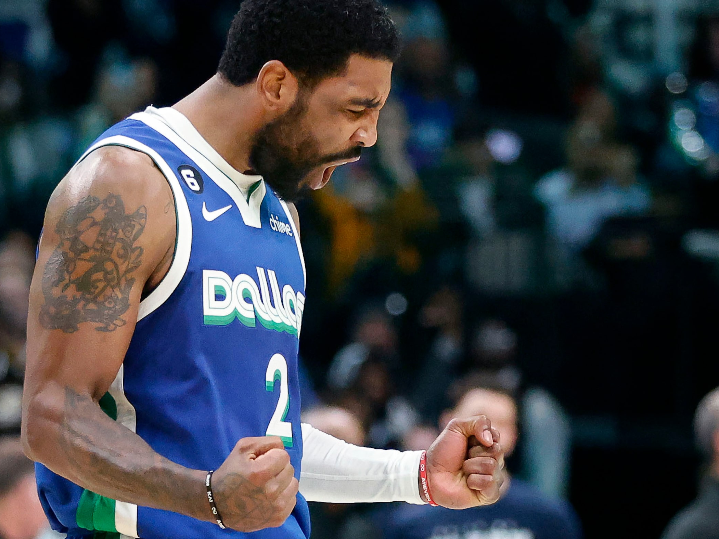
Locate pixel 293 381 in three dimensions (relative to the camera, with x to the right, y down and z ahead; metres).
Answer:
(-0.16, 0.26, 5.44)

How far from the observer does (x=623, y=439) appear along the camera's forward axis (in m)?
15.5

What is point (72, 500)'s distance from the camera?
16.3ft

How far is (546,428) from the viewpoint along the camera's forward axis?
15355 mm

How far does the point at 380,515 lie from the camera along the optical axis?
14.0 meters

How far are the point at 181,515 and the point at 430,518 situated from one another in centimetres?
609

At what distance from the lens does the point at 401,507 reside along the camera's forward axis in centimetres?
1183

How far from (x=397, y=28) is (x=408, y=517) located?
5.80 meters

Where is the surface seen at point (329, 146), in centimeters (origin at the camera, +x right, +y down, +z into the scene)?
(-7, -29, 543)

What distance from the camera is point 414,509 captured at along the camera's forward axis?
36.1 feet

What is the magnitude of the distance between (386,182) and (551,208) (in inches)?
74.5

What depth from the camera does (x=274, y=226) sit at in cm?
560

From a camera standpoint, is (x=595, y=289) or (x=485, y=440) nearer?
(x=485, y=440)

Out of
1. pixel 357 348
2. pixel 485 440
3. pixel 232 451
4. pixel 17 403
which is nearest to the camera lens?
pixel 232 451

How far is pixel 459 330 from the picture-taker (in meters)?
17.2

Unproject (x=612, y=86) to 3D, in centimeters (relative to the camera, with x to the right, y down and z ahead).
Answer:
(228, -166, 2089)

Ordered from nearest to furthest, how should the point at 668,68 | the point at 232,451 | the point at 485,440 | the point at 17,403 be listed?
the point at 232,451, the point at 485,440, the point at 17,403, the point at 668,68

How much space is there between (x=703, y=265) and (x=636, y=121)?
4.08 meters

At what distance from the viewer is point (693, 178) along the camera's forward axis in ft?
56.0

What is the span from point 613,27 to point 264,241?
631 inches

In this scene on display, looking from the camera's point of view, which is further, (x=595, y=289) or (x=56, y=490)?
(x=595, y=289)

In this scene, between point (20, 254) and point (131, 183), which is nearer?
point (131, 183)

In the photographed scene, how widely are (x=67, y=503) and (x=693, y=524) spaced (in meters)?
5.81
